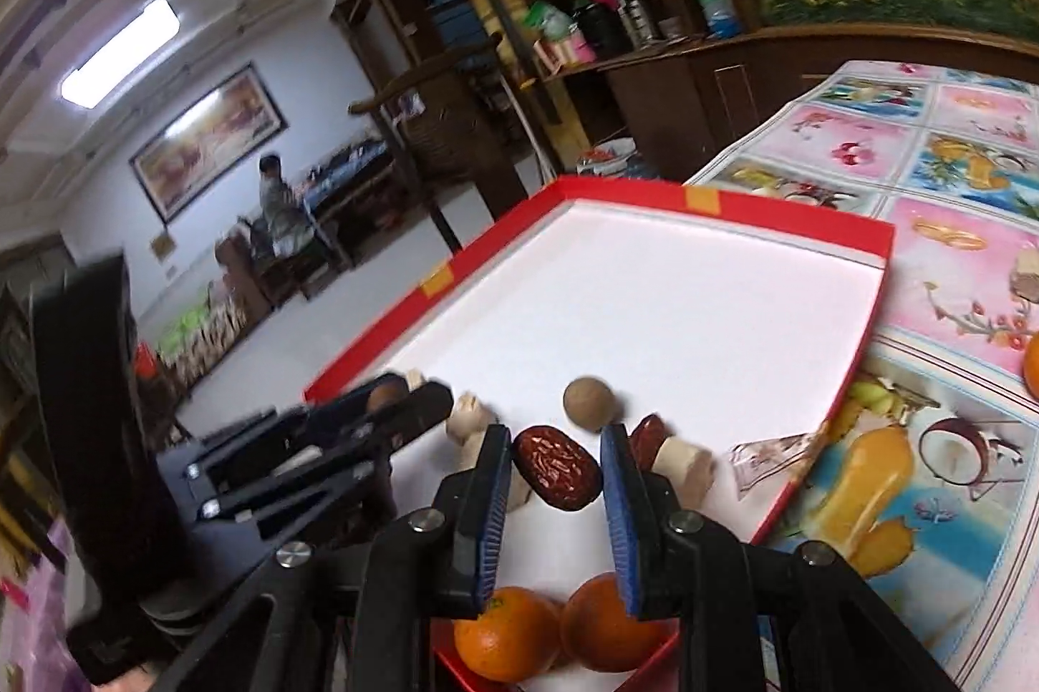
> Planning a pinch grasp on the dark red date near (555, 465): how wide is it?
1.7 centimetres.
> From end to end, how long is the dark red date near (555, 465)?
2.7 centimetres.
